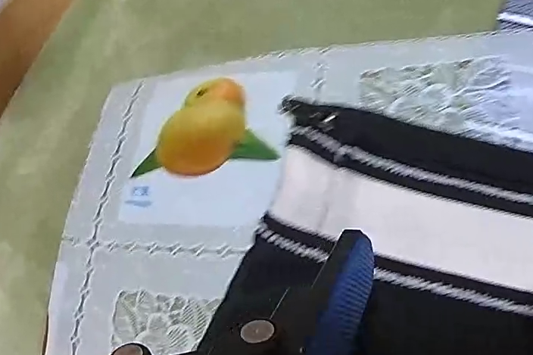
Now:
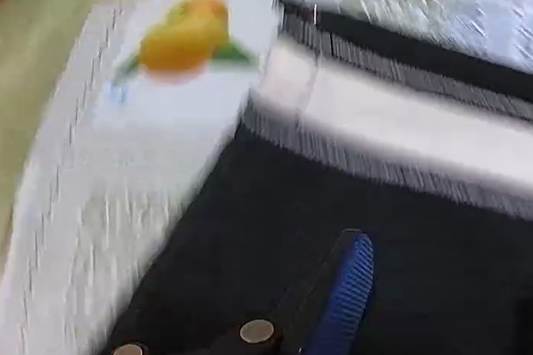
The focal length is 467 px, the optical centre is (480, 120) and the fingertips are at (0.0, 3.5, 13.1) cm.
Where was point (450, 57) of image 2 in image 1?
[476, 149]
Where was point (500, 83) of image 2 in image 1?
out of view
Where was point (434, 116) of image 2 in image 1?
[462, 215]
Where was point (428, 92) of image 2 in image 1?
[454, 189]
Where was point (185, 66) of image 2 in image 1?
[204, 159]
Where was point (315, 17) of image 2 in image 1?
[329, 120]
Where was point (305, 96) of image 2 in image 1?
[324, 204]
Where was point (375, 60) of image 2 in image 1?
[393, 161]
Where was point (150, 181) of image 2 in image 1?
[177, 280]
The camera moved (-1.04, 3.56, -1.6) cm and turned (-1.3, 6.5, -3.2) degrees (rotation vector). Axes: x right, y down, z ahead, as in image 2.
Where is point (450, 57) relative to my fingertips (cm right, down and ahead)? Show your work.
Match in image 1: (476, 149)
Lens distortion: small
With the camera's turn undone = (476, 149) rotated by (1.3, -6.5, 3.2) degrees = (421, 137)
Disparity in y = 137 - 57 = 80 px
Pixels from centre = 137 - 120 = 17 px
Depth = (focal length * move down - pixels from centre * move ahead) / disparity = (467 * 3.56 - 17 * (-1.6)) / 80 = (1662.52 - (-27.2)) / 80 = 1689.72 / 80 = 21.1 cm
Right of the camera = (x - centre x) * depth / focal length = (450 - 480) * 21.1 / 467 = -1.4 cm
Down from the camera = (y - centre y) * depth / focal length = (57 - 120) * 21.1 / 467 = -2.8 cm
From the fingertips = (right, down, depth) - fingertips = (-1.4, -2.8, 21.1) - (0.0, 3.5, 13.1) = (-1.4, -6.3, 8.0) cm
Between the fingers? no
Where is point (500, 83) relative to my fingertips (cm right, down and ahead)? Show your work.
Match in image 1: out of view, so can't triangulate
Depth by eye ≈ 21.6 cm
Right of the camera = (x - centre x) * depth / focal length = (500 - 480) * 21.6 / 467 = 0.9 cm
Down from the camera = (y - centre y) * depth / focal length = (83 - 120) * 21.6 / 467 = -1.7 cm
From the fingertips = (right, down, depth) - fingertips = (0.9, -1.7, 21.6) - (0.0, 3.5, 13.1) = (0.9, -5.2, 8.5) cm
Between the fingers? no
